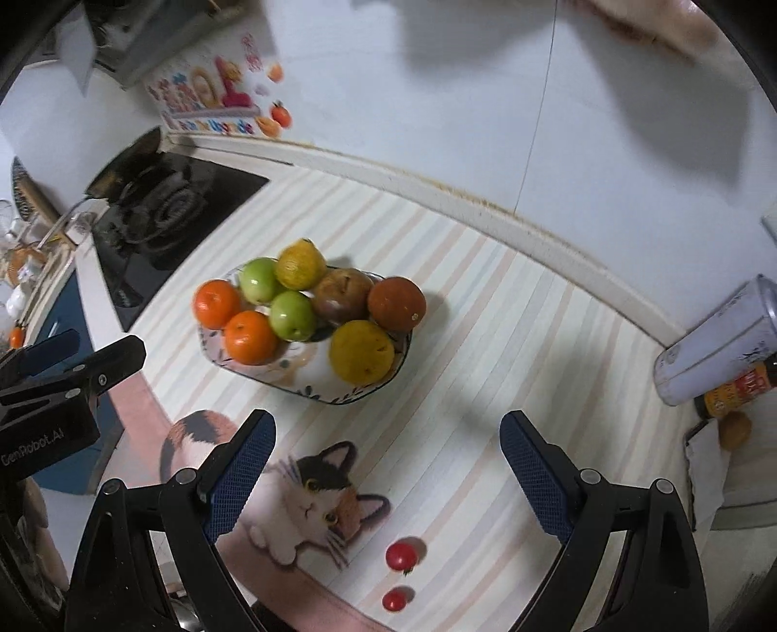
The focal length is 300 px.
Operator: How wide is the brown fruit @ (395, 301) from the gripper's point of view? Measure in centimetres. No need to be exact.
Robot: 6
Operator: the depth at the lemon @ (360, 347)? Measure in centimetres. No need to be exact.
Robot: 27
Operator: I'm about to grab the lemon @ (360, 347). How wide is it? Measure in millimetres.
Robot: 62
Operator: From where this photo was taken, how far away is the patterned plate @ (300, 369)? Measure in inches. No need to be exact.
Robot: 13
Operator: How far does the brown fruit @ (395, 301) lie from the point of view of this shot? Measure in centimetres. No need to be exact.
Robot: 27
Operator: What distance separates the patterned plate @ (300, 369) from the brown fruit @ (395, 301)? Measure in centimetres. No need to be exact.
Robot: 13
